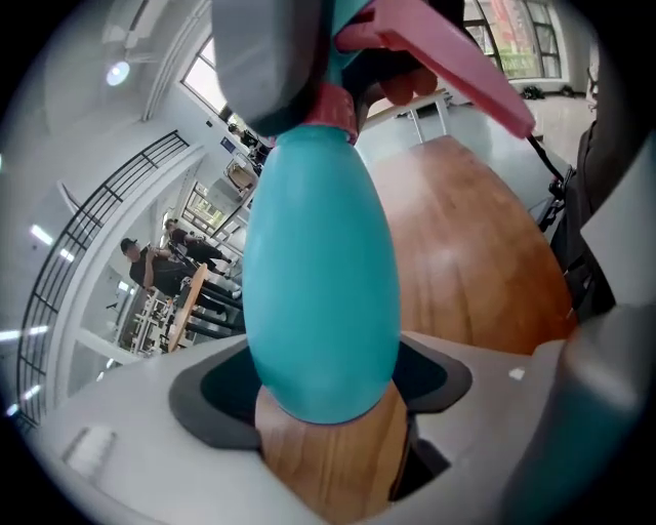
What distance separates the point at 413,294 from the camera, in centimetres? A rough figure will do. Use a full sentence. In this image, the depth of the point at 413,294 is roughly 20 centimetres.
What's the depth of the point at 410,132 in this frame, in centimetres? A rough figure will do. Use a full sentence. The point at 410,132 is at a depth of 185 centimetres.
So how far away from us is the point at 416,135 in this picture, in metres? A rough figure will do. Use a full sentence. The camera is separated from the point at 416,135 by 1.73 metres.
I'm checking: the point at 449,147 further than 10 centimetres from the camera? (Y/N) Y
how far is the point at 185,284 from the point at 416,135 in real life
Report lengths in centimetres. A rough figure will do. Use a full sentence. The distance separating the point at 416,135 and the point at 185,284 is roughly 356 centimetres.
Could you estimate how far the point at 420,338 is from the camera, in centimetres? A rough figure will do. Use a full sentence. In camera coordinates, the point at 420,338 has a depth of 6 centimetres.
